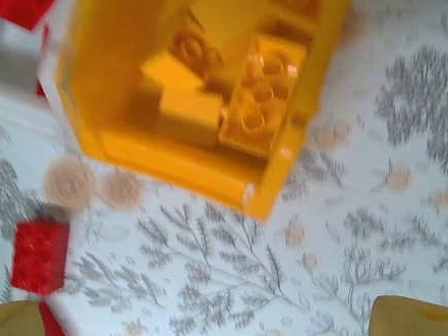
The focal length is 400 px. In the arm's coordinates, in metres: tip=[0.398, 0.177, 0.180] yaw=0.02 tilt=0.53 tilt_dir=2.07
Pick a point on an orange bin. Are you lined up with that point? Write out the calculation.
Orange bin: pixel (169, 155)
Spot straight below the gripper: (270, 226)
Error right in the image ≈ -0.050 m
Error up in the image ≈ 0.045 m
Image right, in the arm's axes = (cos(yaw), sin(yaw)) = (cos(0.02), sin(0.02)) = (1.000, 0.020)
Image up, in the arm's axes = (-sin(yaw), cos(yaw)) = (-0.020, 1.000)
Move = error right · image right + error up · image up = -0.050 · (1.000, 0.020) + 0.045 · (-0.020, 1.000) = (-0.051, 0.044) m
Goal = tip + move = (0.398, 0.177) + (-0.051, 0.044) = (0.347, 0.221) m
Distance to move = √((-0.051)² + 0.044²) = 0.067 m
Lined up (within 0.02 m)? 0.067 ≥ 0.02, so no
